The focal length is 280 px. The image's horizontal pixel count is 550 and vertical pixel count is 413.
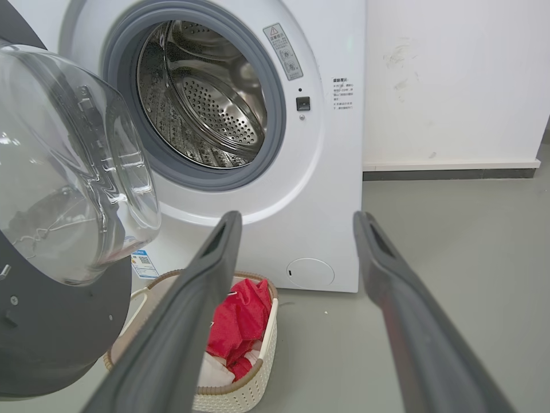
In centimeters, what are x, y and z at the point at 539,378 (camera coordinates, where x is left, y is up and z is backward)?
(-50.0, -32.6, -48.2)

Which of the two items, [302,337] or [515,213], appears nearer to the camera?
[302,337]

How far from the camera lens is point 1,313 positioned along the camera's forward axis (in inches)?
8.27

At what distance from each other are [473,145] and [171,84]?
106.3 centimetres

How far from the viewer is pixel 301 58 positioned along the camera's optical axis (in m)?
0.422

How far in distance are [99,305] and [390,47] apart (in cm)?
99.3

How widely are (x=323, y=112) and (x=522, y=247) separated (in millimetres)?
733

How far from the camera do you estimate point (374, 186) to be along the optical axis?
110.7 centimetres

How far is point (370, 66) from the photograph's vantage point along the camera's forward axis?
35.45 inches

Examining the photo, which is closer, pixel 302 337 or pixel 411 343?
pixel 411 343

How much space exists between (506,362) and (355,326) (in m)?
0.301

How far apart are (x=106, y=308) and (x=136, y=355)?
31.8cm

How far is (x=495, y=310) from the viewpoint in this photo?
609mm

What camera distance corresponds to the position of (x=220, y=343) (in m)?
0.531

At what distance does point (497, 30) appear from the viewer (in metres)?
0.780

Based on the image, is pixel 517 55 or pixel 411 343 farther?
pixel 517 55

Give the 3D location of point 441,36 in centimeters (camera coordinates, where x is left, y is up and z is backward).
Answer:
(-51.1, 52.3, -81.9)

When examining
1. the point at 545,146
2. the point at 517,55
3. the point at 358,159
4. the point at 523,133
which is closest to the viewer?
the point at 358,159

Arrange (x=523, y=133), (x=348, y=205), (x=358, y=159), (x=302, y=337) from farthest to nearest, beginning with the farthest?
(x=523, y=133)
(x=302, y=337)
(x=348, y=205)
(x=358, y=159)

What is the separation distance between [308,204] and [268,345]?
0.261 m

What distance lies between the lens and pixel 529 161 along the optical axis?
3.188 ft

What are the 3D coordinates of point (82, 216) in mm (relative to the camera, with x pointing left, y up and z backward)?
(195, -10, -294)

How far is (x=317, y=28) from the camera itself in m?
0.380
